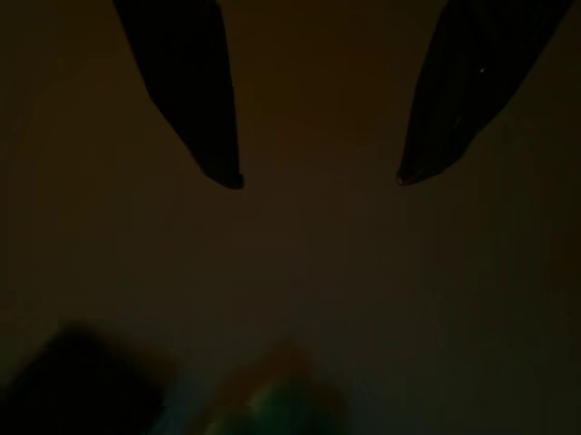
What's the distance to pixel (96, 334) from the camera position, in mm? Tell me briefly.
Maybe 165 mm.
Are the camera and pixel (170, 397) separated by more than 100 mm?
Yes.
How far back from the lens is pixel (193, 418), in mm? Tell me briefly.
Roughly 162 mm.
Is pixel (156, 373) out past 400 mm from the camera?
No.
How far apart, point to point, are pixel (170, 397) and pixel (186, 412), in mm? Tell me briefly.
That's roughly 10 mm.
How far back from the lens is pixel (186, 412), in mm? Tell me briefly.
162 mm.
